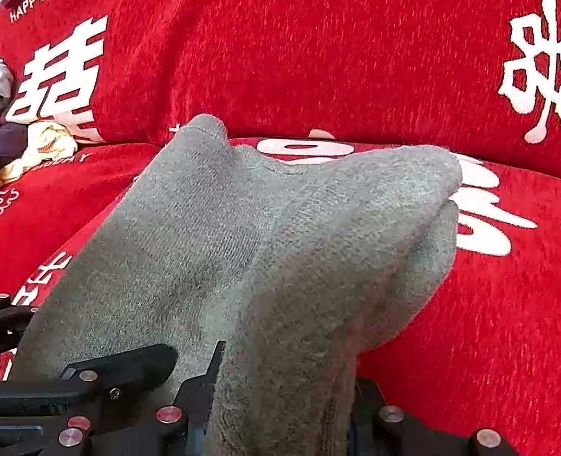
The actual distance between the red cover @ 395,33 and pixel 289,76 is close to 149 millimeters.
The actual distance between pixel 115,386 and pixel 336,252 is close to 91 millimeters.
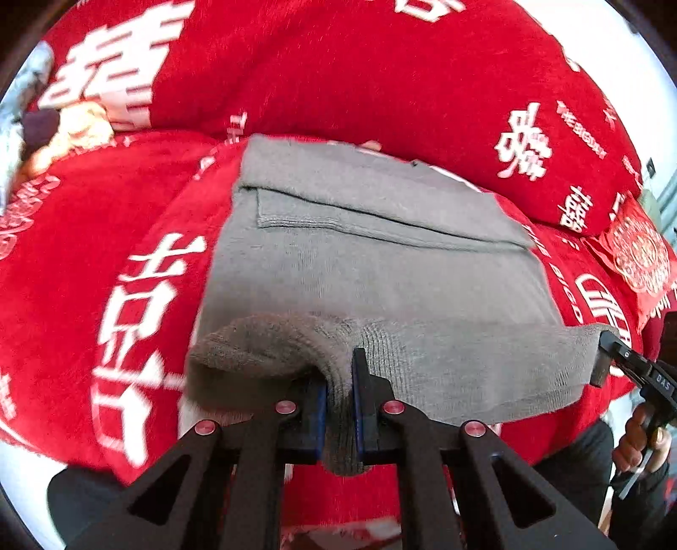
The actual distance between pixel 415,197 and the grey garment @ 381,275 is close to 136 millimeters.
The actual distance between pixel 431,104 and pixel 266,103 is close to 279 millimeters.
